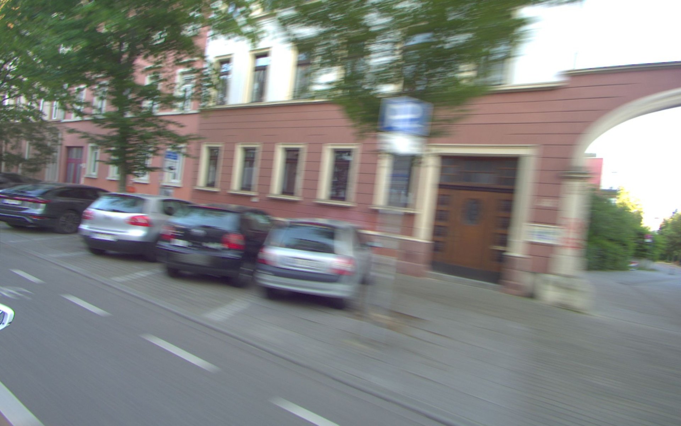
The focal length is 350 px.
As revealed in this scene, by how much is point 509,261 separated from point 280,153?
8.48 m

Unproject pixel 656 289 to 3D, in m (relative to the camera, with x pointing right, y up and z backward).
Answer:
(13.97, -2.87, -15.56)

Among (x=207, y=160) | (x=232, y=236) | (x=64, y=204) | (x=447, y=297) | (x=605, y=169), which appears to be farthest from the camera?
(x=605, y=169)

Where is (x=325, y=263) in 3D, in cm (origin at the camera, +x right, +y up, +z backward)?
(-26, -63, -550)

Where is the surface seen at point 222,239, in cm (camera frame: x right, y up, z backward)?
(-210, -29, -619)

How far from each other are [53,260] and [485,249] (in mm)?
10077

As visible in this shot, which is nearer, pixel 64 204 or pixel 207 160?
pixel 64 204

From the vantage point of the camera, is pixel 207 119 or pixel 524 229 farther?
pixel 207 119

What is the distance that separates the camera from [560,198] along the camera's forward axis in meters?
8.45

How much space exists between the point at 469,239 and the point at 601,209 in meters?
15.6

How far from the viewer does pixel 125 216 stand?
7.44 m

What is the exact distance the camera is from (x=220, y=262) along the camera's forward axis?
6121 mm

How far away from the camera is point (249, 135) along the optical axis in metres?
13.8

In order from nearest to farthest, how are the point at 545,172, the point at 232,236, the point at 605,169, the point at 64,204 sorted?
the point at 232,236, the point at 545,172, the point at 64,204, the point at 605,169

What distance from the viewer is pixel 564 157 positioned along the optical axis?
8.46 m

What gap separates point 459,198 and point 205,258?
6.96 meters

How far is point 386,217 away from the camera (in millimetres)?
10760

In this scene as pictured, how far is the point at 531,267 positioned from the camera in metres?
8.68

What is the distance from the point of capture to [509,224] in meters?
9.20

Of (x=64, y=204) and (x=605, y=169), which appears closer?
(x=64, y=204)

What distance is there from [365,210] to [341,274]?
5.82 metres

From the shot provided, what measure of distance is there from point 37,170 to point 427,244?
27404 millimetres

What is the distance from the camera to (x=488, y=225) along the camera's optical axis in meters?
9.48
